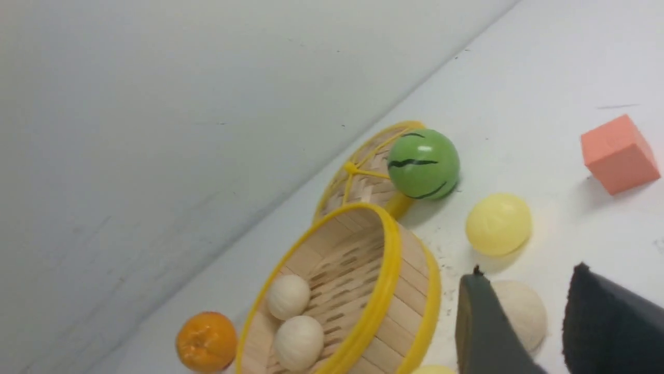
Camera distance of the spot at pixel <607, 355> (m)? About 0.090 metres.
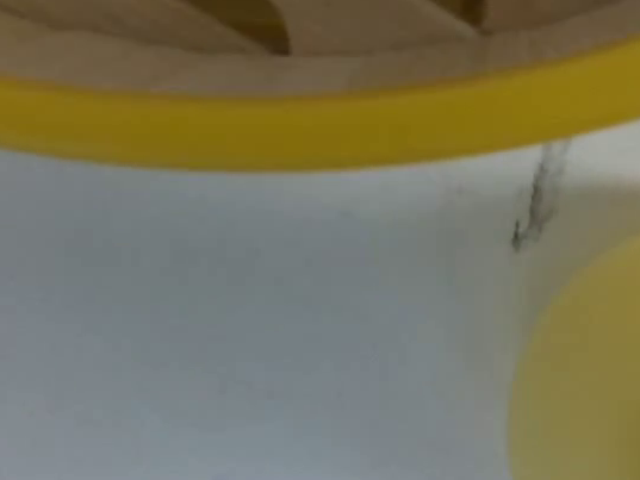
Camera distance of the spot at pixel <231, 266> (m)? About 0.162 metres.
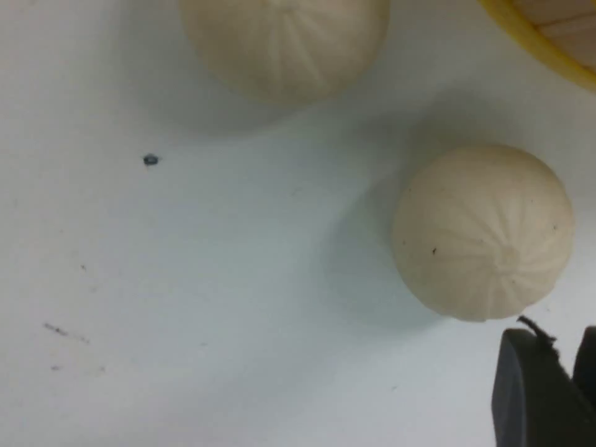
Camera distance of the spot at pixel <331, 289> (m)? About 0.180 metres.
